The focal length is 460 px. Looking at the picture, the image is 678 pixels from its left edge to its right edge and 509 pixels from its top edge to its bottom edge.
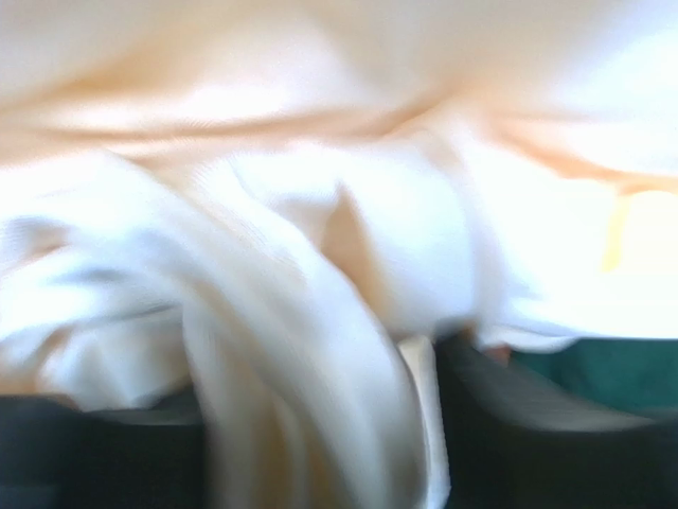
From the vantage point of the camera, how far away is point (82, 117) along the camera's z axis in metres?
0.135

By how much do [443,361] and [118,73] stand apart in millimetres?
122

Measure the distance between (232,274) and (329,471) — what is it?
48 mm

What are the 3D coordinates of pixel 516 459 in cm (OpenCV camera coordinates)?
(2.5, 2.9, 6.2)

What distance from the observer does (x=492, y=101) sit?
0.131 metres

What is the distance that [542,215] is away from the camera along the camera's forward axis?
126 mm

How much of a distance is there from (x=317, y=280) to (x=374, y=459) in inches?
1.63

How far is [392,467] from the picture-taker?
100 mm

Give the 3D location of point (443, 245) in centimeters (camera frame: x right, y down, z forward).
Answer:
(2.8, -0.2, 12.1)

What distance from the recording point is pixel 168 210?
0.113 meters

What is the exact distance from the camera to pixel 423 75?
131 mm

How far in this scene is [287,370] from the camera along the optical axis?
0.334ft

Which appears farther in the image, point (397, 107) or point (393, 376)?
point (397, 107)

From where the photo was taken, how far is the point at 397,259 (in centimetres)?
11.9

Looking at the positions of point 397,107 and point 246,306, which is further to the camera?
point 397,107

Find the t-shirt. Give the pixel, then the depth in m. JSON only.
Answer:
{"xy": [314, 350], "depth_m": 0.101}

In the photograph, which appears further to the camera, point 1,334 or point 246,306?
point 1,334
